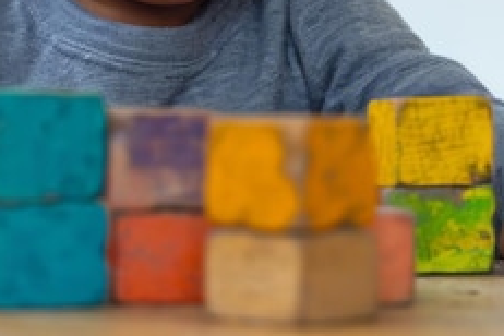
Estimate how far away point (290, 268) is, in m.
0.737
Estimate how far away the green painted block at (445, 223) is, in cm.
99.6
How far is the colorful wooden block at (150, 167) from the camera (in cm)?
80.3
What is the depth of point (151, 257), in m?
0.799
